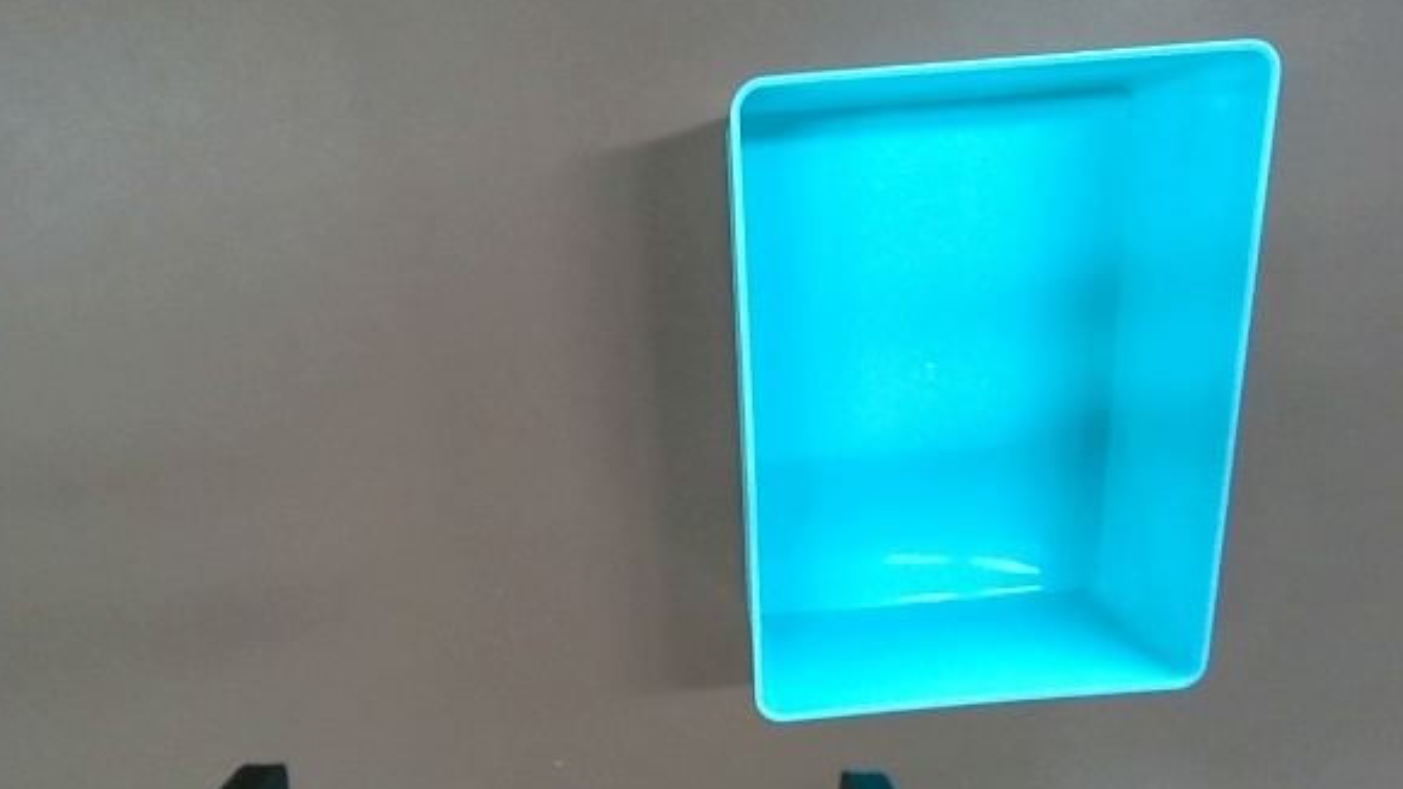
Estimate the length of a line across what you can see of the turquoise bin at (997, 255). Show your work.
Real size ≈ 25.0 cm
Opposite edges: (742, 392), (1242, 371)
Size in pixels = √((1242 - 742)² + (392 - 371)²) = 500 px
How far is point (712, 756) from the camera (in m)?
0.62
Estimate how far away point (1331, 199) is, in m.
0.52
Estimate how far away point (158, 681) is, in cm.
59.1
